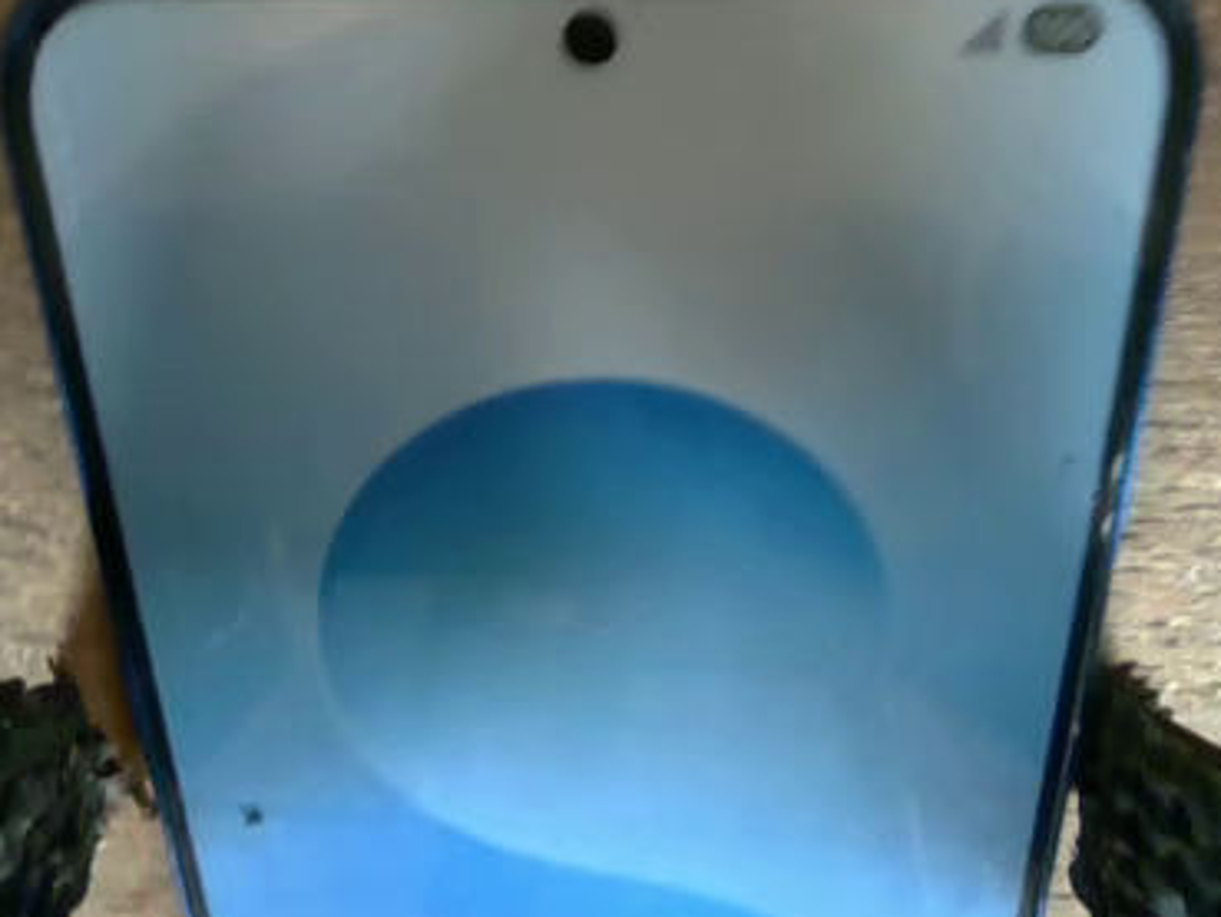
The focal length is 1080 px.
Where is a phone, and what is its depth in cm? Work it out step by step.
Location: (603, 266)
Opposite edges: (81, 453), (1130, 453)
Size in pixels = 1130 - 81 = 1049 px
Physical size ~ 7.6 cm
Distance = focal length * physical size / size in pixels = 1080 * 7.6 / 1049 = 7.8 cm
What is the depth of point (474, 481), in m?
0.078
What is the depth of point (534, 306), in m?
0.073
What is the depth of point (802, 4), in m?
0.065
